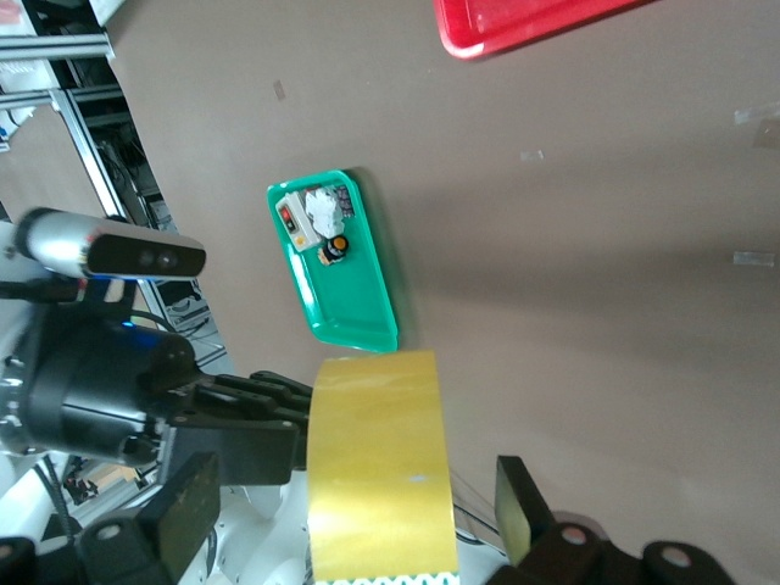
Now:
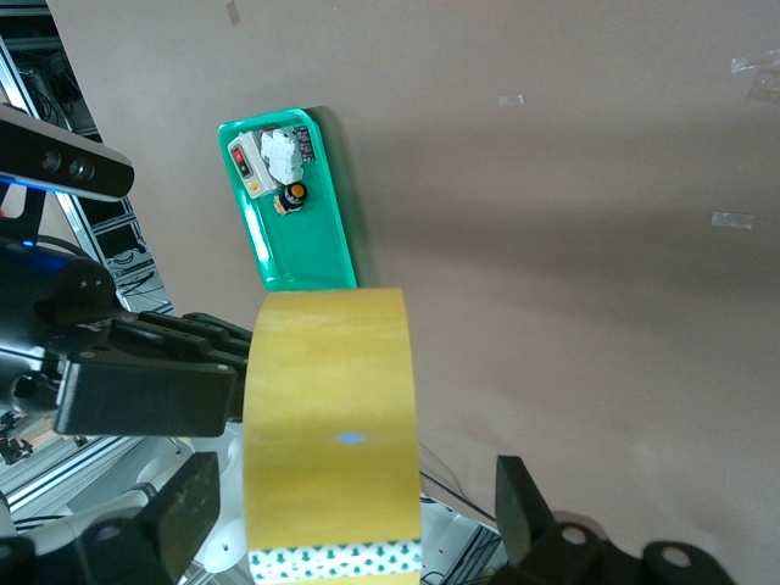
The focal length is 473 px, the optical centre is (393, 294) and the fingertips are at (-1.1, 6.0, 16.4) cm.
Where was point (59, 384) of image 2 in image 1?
[158, 443]
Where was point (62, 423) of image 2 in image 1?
[163, 477]
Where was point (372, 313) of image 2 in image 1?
[409, 376]
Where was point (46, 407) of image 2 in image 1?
[145, 462]
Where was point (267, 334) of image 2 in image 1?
[323, 397]
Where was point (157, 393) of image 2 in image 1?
[236, 448]
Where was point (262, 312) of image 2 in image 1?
[319, 378]
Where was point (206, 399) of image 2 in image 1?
[275, 452]
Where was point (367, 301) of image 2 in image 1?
[405, 364]
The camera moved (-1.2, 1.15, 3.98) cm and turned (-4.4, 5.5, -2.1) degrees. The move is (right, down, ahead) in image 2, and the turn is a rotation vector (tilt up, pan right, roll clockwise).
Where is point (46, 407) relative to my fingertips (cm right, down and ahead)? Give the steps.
In image 1: (145, 462)
Lens distortion: small
Corrected for the turn = (145, 462) rotated by (4.4, -5.5, 2.1) degrees = (85, 420)
Disparity in x = 85 - 46 = 39 px
Pixels from centre = 85 - 393 = -308 px
Depth = (focal length · move right - pixels from centre · move ahead) / disparity = (473 · (-1.2) - (-308) · 3.98) / 39 = (-567.6 - (-1225.84)) / 39 = 658.24 / 39 = 16.9 cm
Right of the camera = (x - centre x) · depth / focal length = (46 - 393) · 16.9 / 473 = -12.4 cm
Down from the camera = (y - centre y) · depth / focal length = (407 - 294) · 16.9 / 473 = 4.0 cm
Offset = (right, down, depth) - fingertips = (-12.4, 4.0, 16.9) - (-1.1, 6.0, 16.4) = (-11.3, -2.0, 0.5) cm
Between the fingers? no
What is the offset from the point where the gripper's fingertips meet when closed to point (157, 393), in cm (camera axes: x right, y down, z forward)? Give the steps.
In image 1: (236, 448)
Lens distortion: small, but the shift is too small to rely on once the turn is undone
Depth by eye ≈ 16.3 cm
Right of the camera = (x - centre x) · depth / focal length = (157 - 393) · 16.3 / 473 = -8.1 cm
Down from the camera = (y - centre y) · depth / focal length = (393 - 294) · 16.3 / 473 = 3.4 cm
Offset = (right, down, depth) - fingertips = (-8.1, 3.4, 16.3) - (-1.1, 6.0, 16.4) = (-7.0, -2.6, -0.1) cm
Between the fingers? no
